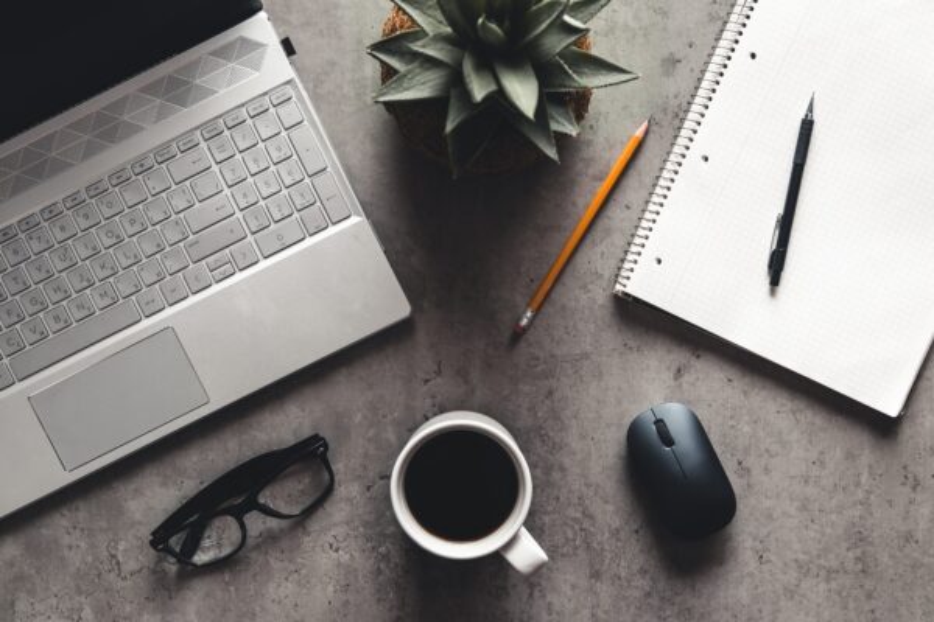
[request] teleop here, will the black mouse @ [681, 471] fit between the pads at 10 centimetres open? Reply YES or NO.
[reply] YES
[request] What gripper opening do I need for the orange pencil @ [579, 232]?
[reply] 0.8 centimetres, roughly.
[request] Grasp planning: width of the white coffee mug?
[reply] Looks like 9.0 centimetres.
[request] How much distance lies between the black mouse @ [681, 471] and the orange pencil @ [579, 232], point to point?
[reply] It comes to 18.8 centimetres.
